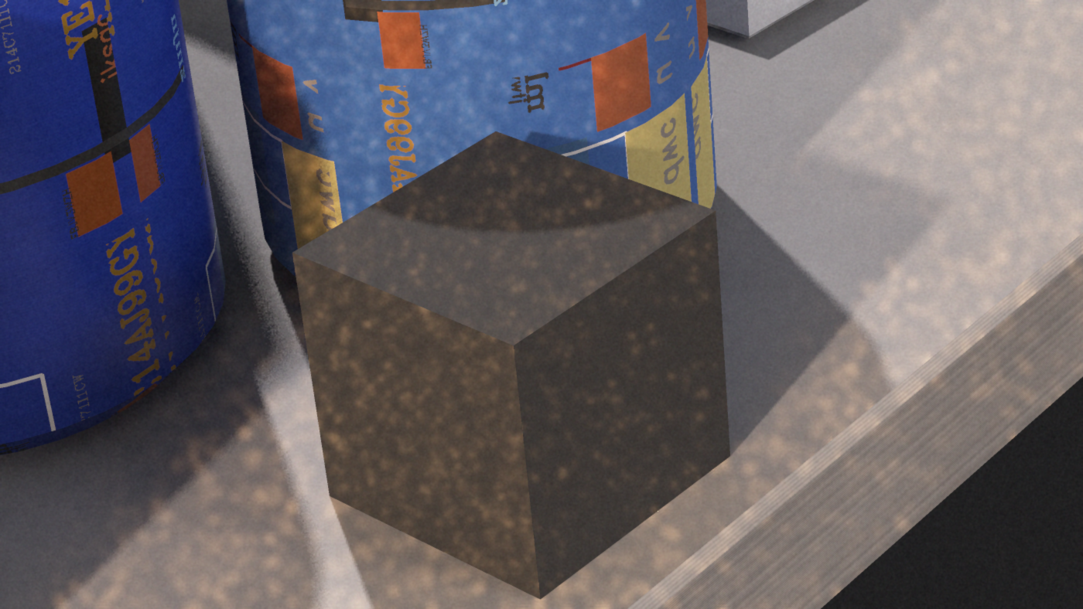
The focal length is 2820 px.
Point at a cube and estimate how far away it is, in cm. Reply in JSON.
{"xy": [517, 358], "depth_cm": 39.4}
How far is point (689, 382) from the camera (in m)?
0.428
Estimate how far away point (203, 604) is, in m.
0.422
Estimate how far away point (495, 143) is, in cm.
44.3
